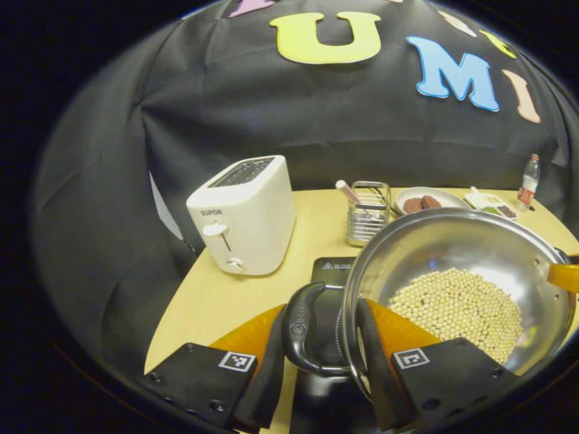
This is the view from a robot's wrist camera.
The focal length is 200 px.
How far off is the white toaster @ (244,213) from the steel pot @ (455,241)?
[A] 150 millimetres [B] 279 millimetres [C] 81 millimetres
[B]
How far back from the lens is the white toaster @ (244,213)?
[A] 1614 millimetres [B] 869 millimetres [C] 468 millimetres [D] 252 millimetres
[D]
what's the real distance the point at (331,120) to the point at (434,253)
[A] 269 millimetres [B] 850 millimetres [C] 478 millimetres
[C]
